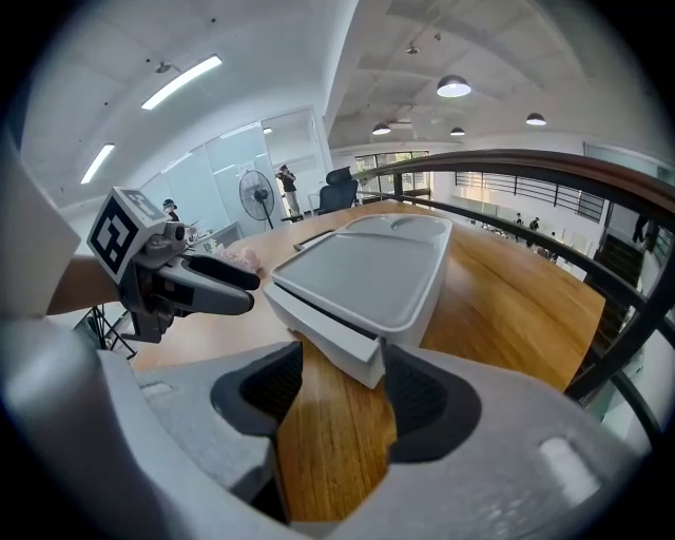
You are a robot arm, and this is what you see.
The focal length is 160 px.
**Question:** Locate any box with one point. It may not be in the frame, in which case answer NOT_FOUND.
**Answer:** (364, 277)

